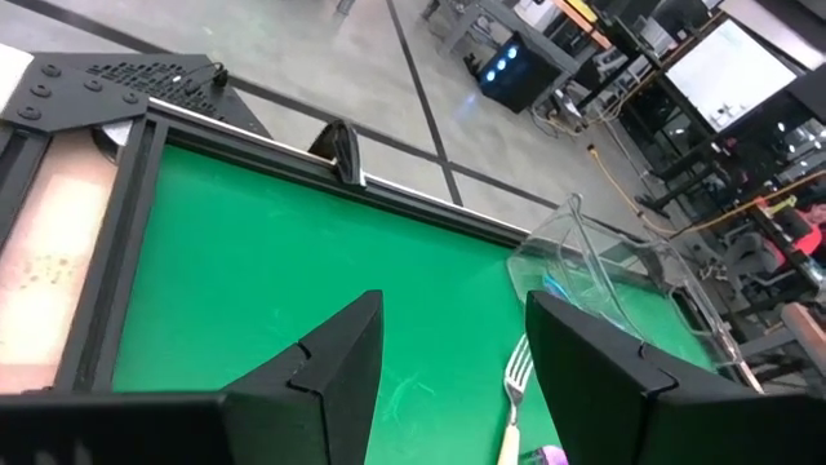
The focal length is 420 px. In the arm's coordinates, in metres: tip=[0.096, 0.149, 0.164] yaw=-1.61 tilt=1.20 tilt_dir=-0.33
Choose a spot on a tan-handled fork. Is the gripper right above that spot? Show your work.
Tan-handled fork: pixel (520, 363)
Where the gripper would land: (238, 460)
Error right in the image ≈ 0.230 m
Error up in the image ≈ 0.120 m
Image right, in the arm's axes = (cos(yaw), sin(yaw)) = (cos(-1.61), sin(-1.61)) = (-0.039, -0.999)
Image up, in the arm's axes = (-sin(yaw), cos(yaw)) = (0.999, -0.039)
Move = error right × image right + error up × image up = 0.230 × (-0.039, -0.999) + 0.120 × (0.999, -0.039) = (0.111, -0.234) m
Target = tip + move = (0.096, 0.149) + (0.111, -0.234) = (0.207, -0.085) m
Length of the move = √(0.111² + (-0.234)²) = 0.259 m
Lined up (within 0.02 m)? 0.259 ≥ 0.02, so no
